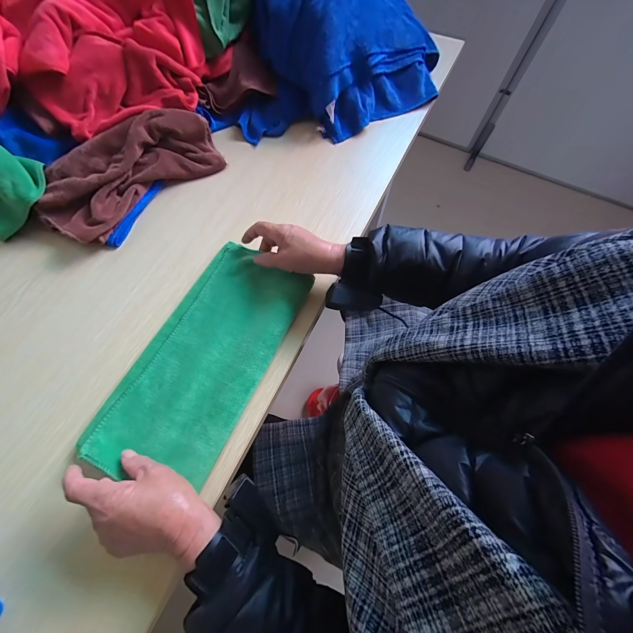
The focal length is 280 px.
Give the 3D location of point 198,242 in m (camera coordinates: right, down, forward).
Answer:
(-0.200, -0.126, 0.482)

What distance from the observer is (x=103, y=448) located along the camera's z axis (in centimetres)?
32.5

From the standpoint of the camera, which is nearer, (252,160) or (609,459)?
(609,459)

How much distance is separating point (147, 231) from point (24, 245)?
7.84 inches

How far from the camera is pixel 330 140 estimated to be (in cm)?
56.0

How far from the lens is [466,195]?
1.765m

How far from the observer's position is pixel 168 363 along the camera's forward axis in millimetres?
370

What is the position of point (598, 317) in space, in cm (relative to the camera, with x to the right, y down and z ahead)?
(14.7, 0.0, 14.8)

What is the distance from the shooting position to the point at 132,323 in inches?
16.23

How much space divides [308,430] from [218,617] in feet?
0.965

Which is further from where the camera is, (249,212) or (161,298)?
(249,212)

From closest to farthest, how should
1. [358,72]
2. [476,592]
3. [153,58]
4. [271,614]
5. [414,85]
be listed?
[476,592]
[271,614]
[153,58]
[358,72]
[414,85]

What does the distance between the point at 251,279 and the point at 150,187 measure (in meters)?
0.271

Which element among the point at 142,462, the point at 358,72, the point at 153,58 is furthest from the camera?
the point at 358,72

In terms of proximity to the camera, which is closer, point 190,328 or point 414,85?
point 190,328

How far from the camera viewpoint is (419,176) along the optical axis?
1.796 meters

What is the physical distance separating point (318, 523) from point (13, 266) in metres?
0.618

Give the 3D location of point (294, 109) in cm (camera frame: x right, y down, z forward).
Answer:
(-4.5, -41.6, 57.1)

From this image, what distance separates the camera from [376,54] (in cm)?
53.3

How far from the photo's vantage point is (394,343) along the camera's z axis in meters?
0.241

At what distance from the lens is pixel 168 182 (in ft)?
1.664

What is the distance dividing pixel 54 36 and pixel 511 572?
2.528 ft

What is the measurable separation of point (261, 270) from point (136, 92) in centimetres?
40.5
